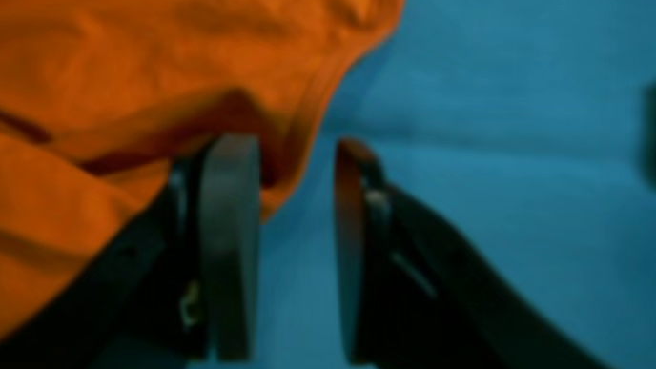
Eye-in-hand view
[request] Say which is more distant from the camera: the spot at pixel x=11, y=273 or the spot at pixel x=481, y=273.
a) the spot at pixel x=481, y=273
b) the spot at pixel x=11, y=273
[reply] b
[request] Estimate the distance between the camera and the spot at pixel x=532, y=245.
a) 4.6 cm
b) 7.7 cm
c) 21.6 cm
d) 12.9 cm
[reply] c
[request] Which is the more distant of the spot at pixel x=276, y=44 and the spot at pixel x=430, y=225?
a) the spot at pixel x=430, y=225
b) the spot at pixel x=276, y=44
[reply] b
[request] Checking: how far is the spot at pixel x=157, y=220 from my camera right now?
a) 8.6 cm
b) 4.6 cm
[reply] a
